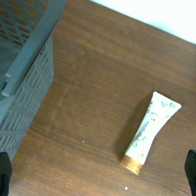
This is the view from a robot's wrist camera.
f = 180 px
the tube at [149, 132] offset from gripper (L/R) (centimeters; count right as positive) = 12.2
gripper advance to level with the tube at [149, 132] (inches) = 11.1
